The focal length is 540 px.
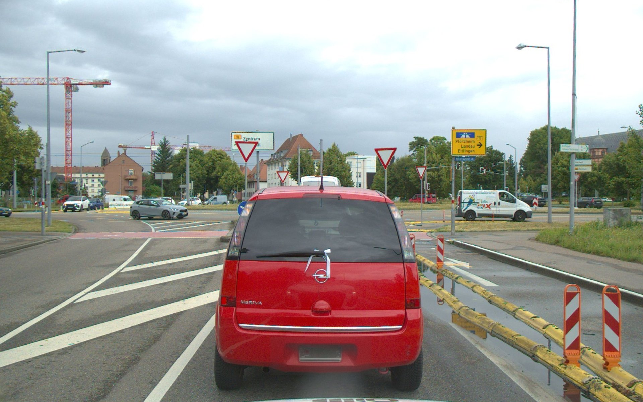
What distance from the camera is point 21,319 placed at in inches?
280

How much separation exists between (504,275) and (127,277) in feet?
25.4

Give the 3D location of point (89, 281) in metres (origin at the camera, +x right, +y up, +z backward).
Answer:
(-4.56, -1.54, -10.39)

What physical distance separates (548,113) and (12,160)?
32891mm

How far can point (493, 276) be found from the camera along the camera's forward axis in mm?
11190

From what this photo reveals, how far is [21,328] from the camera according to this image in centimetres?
653

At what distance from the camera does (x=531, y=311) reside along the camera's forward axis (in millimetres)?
7217

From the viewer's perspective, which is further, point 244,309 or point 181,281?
point 181,281

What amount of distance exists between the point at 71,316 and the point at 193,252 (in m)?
8.45

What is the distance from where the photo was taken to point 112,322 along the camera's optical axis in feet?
22.1

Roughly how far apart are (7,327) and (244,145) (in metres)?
12.8

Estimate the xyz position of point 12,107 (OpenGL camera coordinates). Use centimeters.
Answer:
(-1974, 541, -3399)

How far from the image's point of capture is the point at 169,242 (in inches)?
775

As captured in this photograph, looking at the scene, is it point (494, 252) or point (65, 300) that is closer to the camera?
point (65, 300)

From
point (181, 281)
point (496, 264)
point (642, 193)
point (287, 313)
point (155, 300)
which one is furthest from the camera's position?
point (642, 193)

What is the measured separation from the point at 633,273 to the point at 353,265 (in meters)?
8.92

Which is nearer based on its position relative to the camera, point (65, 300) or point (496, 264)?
point (65, 300)

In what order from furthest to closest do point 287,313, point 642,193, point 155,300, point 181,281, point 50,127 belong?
point 50,127, point 642,193, point 181,281, point 155,300, point 287,313

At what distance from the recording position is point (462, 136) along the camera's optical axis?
921 inches

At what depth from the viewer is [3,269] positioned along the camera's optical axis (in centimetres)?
1277

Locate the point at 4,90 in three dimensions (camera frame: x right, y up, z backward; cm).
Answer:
(-2038, 646, -3415)

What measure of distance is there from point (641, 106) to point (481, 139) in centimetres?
703

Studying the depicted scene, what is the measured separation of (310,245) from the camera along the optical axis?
12.8ft
